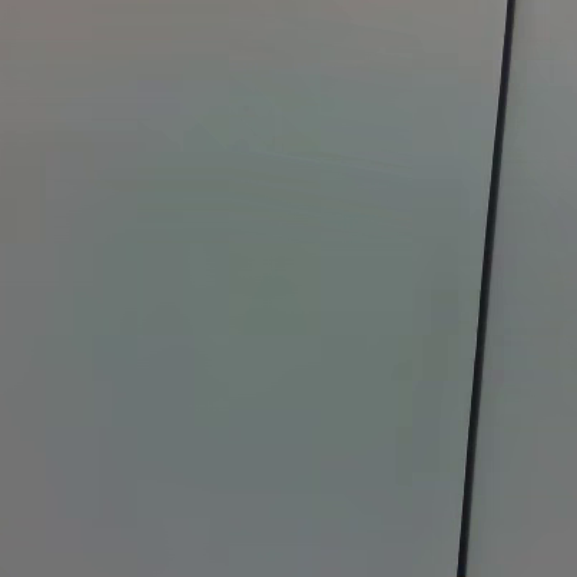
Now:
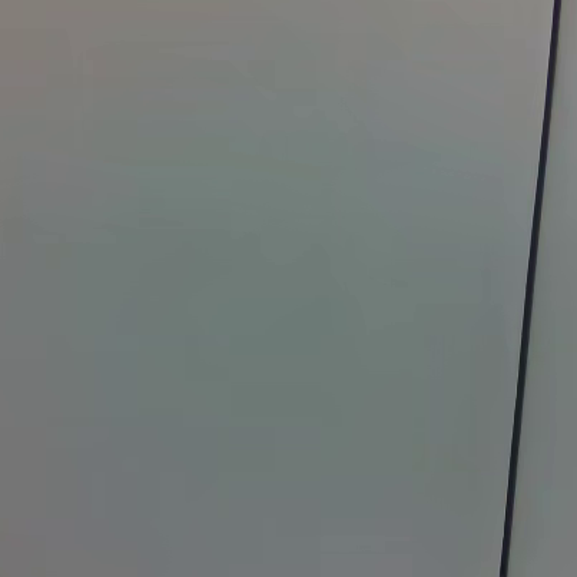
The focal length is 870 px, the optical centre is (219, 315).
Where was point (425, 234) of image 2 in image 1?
[370, 174]
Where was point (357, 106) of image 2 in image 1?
[288, 22]
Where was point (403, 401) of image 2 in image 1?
[344, 372]
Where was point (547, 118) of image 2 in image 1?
[509, 36]
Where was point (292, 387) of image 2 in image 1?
[215, 358]
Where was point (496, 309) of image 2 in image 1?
[452, 263]
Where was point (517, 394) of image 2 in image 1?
[477, 361]
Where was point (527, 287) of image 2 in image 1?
[488, 235]
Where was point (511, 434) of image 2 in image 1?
[471, 408]
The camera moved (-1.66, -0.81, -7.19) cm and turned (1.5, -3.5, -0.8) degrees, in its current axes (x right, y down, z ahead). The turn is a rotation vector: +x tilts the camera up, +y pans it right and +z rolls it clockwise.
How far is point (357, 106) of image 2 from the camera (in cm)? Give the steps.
Same point in image 1: (288, 22)
Lens distortion: small
With the camera's turn undone = (288, 22) rotated by (-1.5, 3.5, 0.8) degrees = (345, 47)
Parallax in y = 47 - 106 = -59 px
Pixels from centre = 47 - 315 = -268 px
Depth = (focal length * move down - pixels from centre * move ahead) / parallax = (870 * (-0.81) - (-268) * (-7.19)) / (-59) = (-704.7 - 1926.92) / (-59) = -2631.62 / (-59) = 44.6 cm
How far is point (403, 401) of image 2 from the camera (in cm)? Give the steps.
Same point in image 1: (344, 372)
Lens distortion: small
With the camera's turn undone = (344, 372) rotated by (-1.5, 3.5, 0.8) degrees = (398, 398)
Parallax in x = 398 - 403 = -5 px, too small to triangulate
Depth: about 43.2 cm
